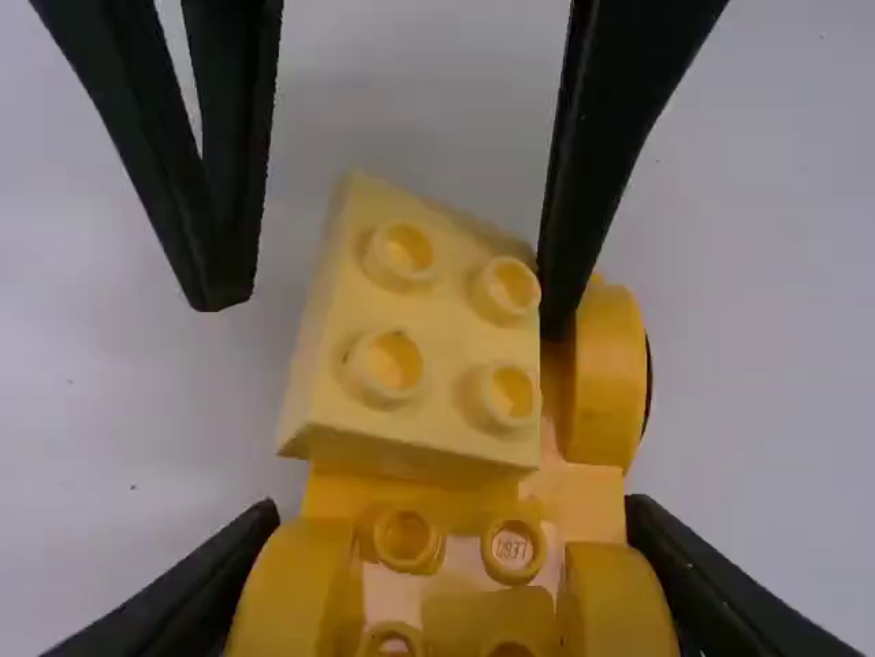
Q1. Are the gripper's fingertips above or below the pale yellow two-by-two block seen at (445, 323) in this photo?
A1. Below

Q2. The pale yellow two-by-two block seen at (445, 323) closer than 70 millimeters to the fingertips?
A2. Yep

